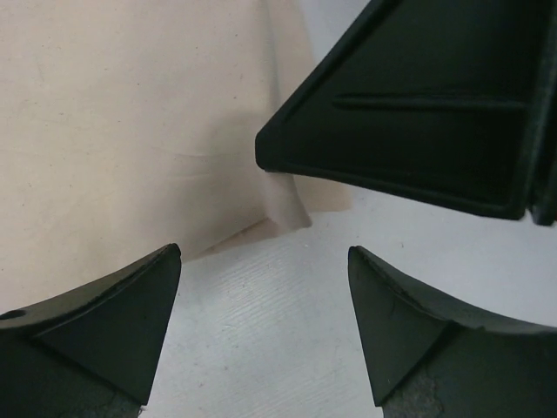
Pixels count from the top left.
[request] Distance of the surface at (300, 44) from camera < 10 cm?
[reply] no
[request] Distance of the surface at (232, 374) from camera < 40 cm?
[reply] yes
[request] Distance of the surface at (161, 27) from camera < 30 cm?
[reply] yes
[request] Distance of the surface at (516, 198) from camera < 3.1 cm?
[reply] no
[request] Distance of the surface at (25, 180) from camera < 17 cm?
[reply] no
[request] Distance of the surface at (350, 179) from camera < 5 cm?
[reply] no
